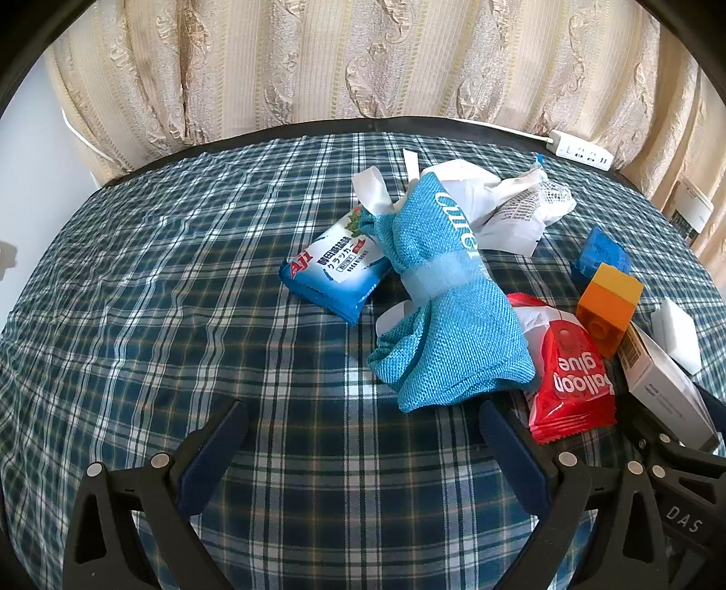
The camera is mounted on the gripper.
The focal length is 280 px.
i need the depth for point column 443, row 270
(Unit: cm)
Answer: 10.0
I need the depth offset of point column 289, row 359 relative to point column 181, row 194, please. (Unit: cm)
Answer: -11.1
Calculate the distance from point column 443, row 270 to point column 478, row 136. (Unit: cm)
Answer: 37.1
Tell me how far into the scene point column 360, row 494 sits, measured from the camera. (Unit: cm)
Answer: 9.4
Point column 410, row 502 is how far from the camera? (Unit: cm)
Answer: 9.1
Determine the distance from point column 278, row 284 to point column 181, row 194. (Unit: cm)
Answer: 21.1
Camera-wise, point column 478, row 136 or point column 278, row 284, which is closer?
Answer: point column 278, row 284
